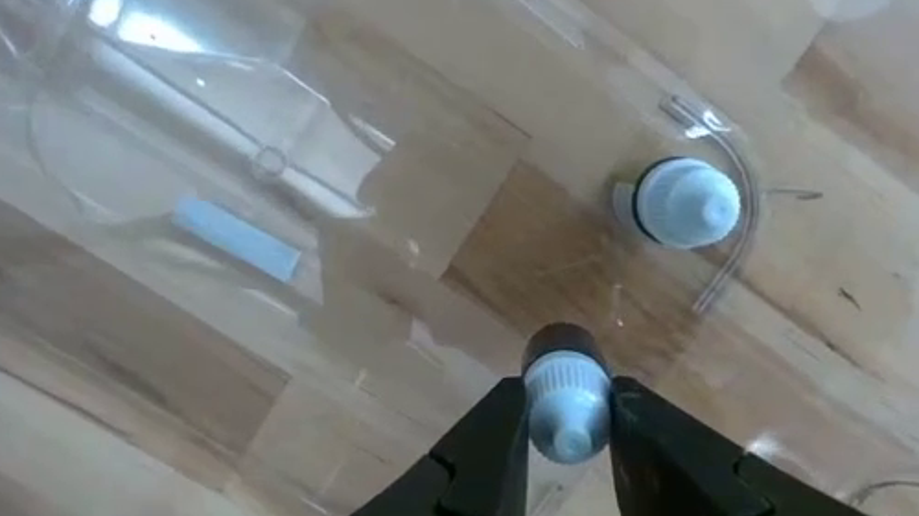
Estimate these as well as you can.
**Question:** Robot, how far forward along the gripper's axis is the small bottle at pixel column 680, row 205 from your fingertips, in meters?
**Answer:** 0.020 metres

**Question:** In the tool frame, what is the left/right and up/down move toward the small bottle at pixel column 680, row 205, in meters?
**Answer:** 0.022 metres to the right; 0.031 metres up

